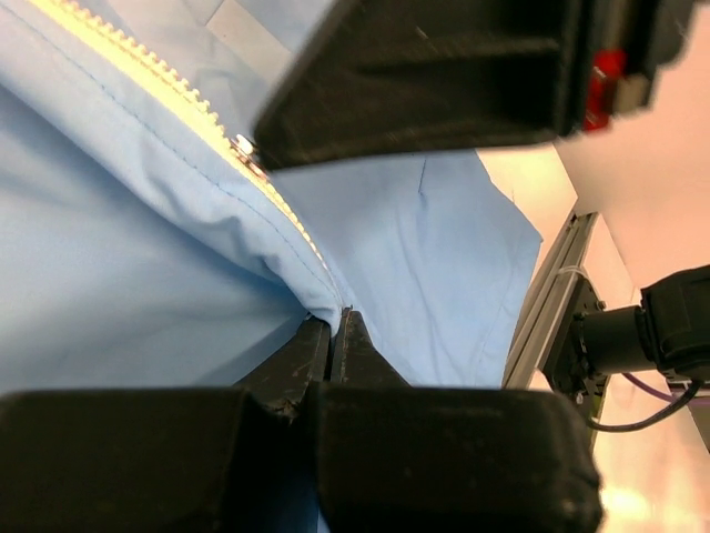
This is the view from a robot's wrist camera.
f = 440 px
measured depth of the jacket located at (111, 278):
0.128 m.
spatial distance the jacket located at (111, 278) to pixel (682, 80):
0.675 m.
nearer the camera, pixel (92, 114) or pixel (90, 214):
Pixel (92, 114).
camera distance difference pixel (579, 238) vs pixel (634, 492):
0.140 m.
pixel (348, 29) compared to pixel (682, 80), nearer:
Pixel (348, 29).
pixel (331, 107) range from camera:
0.114 m.
